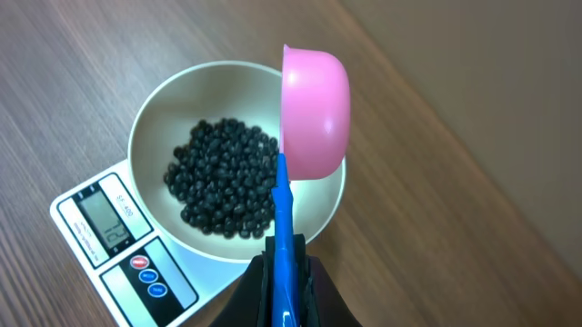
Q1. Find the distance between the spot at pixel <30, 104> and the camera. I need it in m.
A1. Around 0.293 m

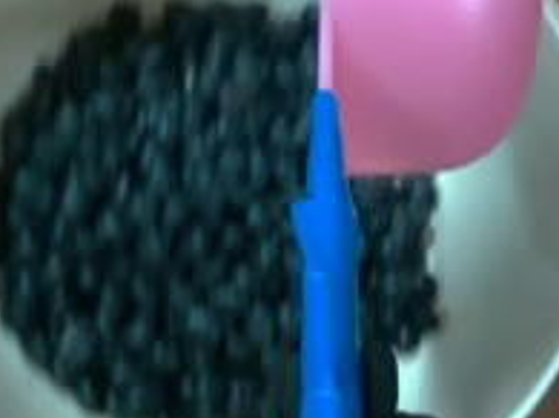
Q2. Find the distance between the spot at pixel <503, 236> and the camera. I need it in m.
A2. Around 0.245 m

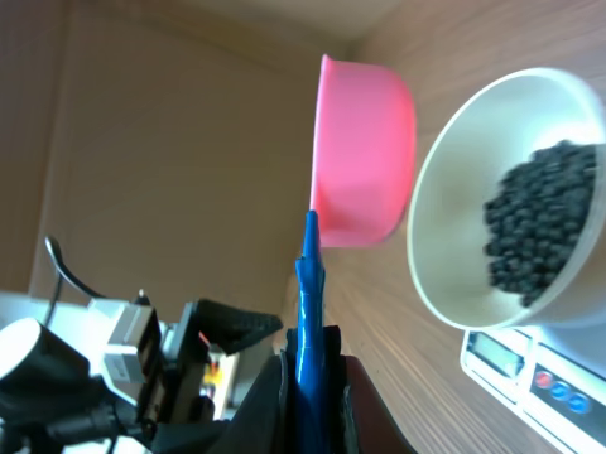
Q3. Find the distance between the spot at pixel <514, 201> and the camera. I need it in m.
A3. Around 0.294 m

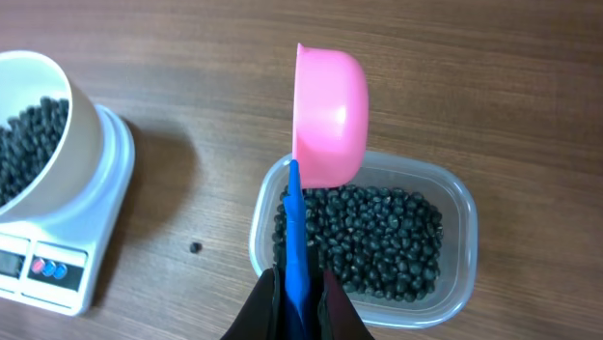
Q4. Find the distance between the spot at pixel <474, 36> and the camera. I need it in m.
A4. Around 0.342 m

